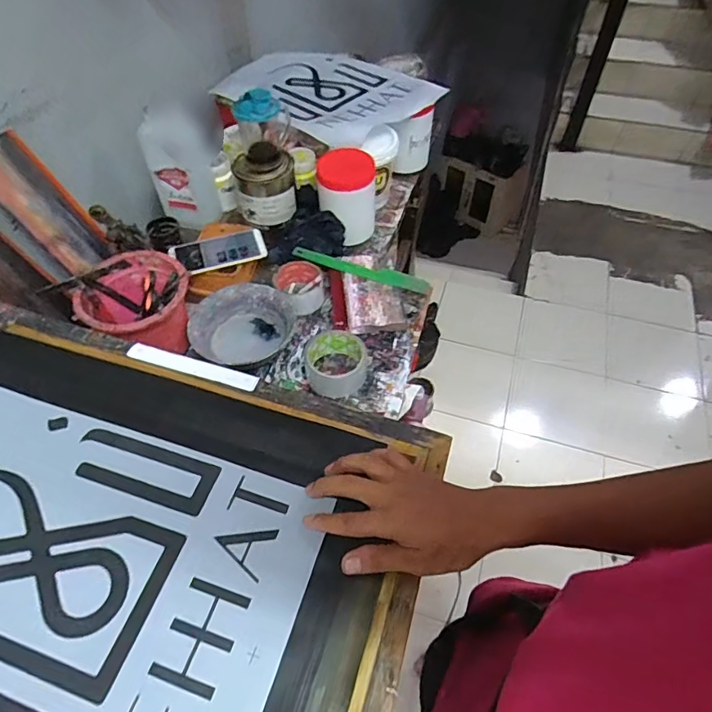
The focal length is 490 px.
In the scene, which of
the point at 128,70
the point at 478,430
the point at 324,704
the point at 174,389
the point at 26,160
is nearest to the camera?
the point at 324,704

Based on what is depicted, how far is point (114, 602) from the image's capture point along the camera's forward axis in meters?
0.418

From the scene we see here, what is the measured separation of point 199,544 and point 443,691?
0.318 m

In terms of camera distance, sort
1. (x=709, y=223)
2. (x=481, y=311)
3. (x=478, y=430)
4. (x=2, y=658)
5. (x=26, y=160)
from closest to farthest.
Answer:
(x=2, y=658) → (x=26, y=160) → (x=478, y=430) → (x=481, y=311) → (x=709, y=223)

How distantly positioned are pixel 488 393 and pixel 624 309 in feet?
2.024

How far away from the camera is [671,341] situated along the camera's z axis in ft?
5.812

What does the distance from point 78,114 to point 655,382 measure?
1.806 metres

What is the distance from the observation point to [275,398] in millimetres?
553

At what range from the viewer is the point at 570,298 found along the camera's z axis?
189.1cm

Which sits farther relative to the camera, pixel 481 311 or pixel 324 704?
pixel 481 311

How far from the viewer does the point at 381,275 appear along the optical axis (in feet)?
2.725

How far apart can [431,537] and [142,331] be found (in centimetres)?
46.5

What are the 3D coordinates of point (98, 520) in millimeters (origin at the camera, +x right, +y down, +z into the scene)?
(-246, 157, 459)

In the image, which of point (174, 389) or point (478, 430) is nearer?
point (174, 389)

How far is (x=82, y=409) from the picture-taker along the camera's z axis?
1.736ft

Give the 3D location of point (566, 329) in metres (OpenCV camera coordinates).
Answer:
(0.761, -0.094, 1.816)

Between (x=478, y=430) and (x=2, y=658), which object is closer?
(x=2, y=658)

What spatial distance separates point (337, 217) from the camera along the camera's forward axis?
35.26 inches

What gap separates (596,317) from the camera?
1.839 meters

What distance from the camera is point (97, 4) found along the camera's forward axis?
85.4cm

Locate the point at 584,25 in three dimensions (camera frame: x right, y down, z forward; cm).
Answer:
(99.8, -144.7, 222.5)

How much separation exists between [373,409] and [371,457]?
0.819 feet

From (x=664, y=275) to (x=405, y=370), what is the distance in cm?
166.0
